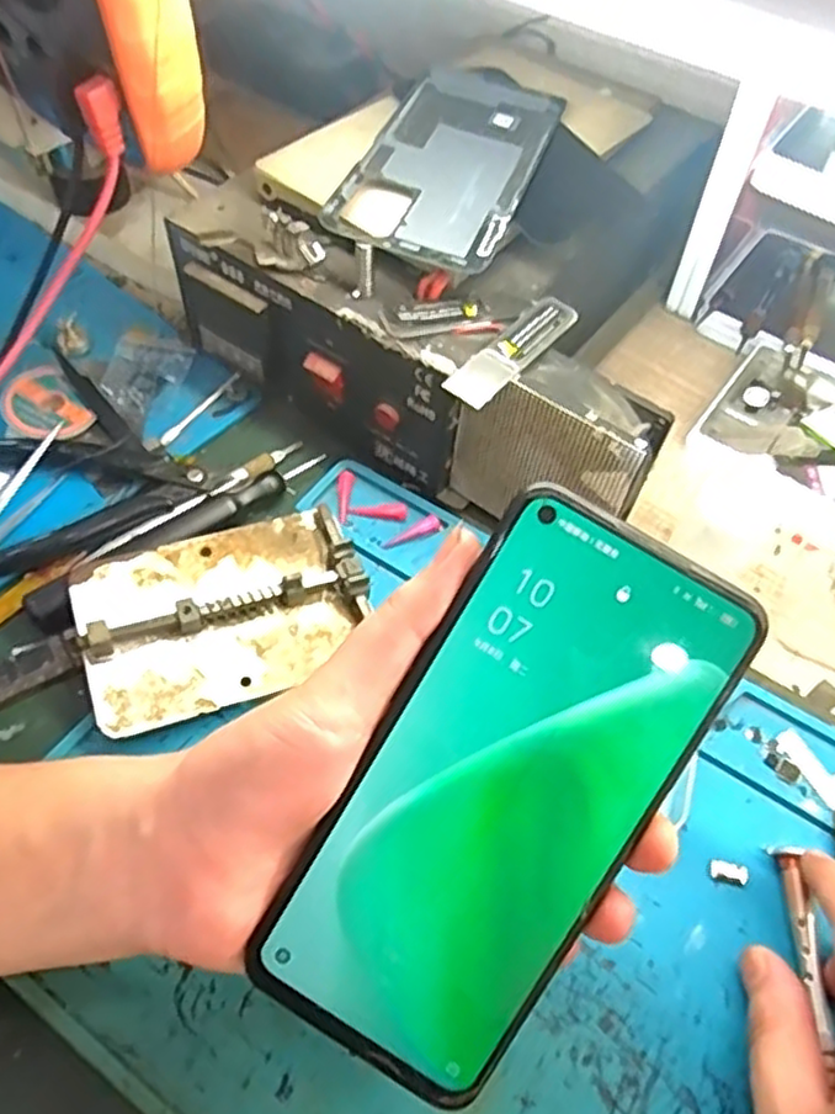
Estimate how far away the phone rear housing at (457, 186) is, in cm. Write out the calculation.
Opposite edges: (484, 76), (397, 256)
Real size ≈ 9.1 cm
Size in the image = √((484 − 397)² + (256 − 76)²) = 200 px
Focal length ≈ 800 px
Depth = focal length × real size ÷ size in the image = 800 × 9.1 ÷ 200 = 36.4 cm
